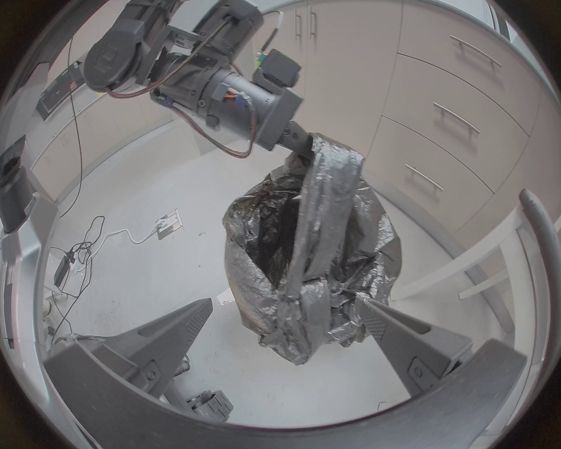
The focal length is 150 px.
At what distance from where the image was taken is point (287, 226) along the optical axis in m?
0.258

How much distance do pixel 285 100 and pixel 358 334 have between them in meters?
0.253

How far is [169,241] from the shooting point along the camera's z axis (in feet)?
1.654

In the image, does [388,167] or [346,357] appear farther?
[388,167]

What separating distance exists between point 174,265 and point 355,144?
2.726ft

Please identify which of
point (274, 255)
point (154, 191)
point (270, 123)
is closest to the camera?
point (270, 123)

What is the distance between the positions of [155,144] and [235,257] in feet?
5.628

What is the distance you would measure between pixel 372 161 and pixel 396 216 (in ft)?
0.831

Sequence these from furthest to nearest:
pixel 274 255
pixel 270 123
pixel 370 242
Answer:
pixel 274 255 > pixel 370 242 > pixel 270 123

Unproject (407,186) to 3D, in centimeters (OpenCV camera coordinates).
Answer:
(47.4, -14.3, 45.9)

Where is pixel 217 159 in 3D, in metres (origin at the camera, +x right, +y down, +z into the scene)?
(-0.377, -0.385, 0.816)

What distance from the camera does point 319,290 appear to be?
135mm

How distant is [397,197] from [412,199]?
68mm

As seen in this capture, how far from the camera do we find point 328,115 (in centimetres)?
55.6

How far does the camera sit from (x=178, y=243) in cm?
50.1

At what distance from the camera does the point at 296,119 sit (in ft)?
2.327

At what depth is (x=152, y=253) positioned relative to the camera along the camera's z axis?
473 millimetres

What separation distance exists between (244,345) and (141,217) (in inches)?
28.64

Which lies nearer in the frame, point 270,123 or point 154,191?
point 270,123

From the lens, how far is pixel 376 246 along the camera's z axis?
190 millimetres

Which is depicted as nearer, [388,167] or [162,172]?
[388,167]

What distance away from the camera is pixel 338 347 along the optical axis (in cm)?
31.5

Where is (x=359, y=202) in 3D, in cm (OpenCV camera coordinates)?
(10.1, -2.9, 18.1)
